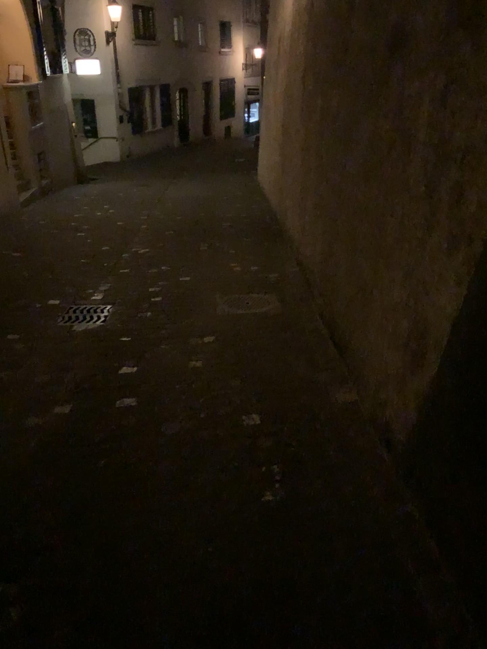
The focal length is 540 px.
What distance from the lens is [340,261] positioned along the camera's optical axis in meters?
3.31

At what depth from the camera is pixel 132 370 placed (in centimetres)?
324

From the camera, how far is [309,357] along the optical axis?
334 centimetres

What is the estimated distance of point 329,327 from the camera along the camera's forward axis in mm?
3678

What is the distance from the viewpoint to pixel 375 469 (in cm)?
218

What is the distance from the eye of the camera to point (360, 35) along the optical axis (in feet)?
9.55

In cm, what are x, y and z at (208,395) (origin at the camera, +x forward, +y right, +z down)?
(289, -19, 42)

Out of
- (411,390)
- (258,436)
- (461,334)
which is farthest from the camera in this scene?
(258,436)

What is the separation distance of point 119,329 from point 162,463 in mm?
1813

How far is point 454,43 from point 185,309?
300 centimetres

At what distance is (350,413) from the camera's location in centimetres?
264

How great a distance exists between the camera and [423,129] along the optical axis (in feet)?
6.31

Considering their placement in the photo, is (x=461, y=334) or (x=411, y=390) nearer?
(x=461, y=334)

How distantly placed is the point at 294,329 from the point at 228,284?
1.29 meters

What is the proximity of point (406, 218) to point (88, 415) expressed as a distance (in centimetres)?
179

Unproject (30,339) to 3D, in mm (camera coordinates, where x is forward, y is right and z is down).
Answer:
(3791, -1498, 158)

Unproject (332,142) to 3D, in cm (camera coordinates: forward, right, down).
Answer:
(365, 61, -119)

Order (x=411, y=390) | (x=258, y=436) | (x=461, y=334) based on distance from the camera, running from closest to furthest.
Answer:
(x=461, y=334) → (x=411, y=390) → (x=258, y=436)

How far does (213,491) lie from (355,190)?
1.81 m

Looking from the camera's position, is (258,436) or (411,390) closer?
(411,390)

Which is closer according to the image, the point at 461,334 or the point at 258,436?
the point at 461,334

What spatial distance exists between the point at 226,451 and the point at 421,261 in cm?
116

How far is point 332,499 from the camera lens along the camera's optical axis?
2039 mm
